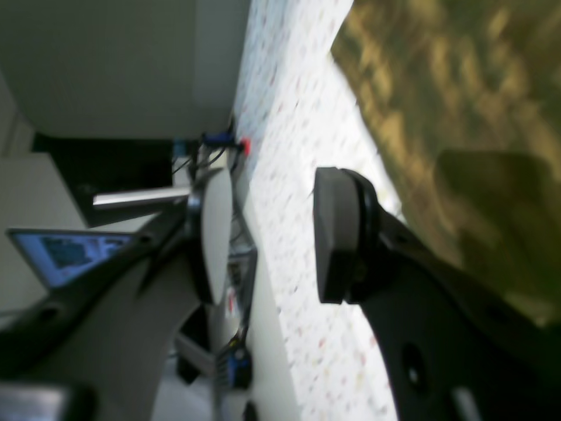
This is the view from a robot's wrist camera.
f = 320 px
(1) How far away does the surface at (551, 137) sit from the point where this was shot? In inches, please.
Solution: About 6.0 in.
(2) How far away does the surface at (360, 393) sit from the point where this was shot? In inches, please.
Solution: About 12.7 in.
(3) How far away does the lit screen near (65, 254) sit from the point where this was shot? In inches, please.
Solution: About 34.0 in.
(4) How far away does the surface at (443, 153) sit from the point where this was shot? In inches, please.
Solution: About 8.5 in.
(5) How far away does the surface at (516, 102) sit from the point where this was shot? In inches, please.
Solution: About 6.6 in.
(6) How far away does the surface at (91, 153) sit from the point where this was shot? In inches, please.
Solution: About 44.0 in.
